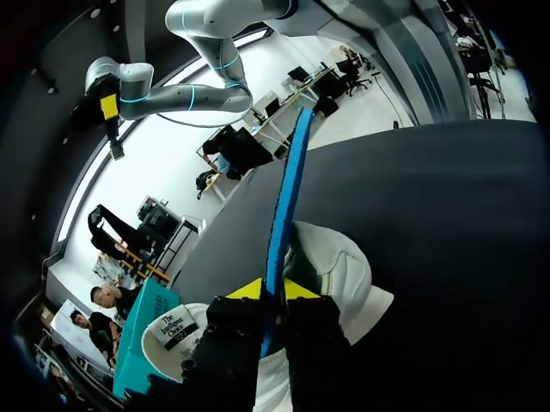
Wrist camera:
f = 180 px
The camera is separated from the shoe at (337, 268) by 118 millimeters.
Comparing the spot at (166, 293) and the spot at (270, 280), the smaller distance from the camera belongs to the spot at (270, 280).
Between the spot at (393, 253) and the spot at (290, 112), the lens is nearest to the spot at (393, 253).
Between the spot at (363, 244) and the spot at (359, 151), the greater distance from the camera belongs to the spot at (359, 151).
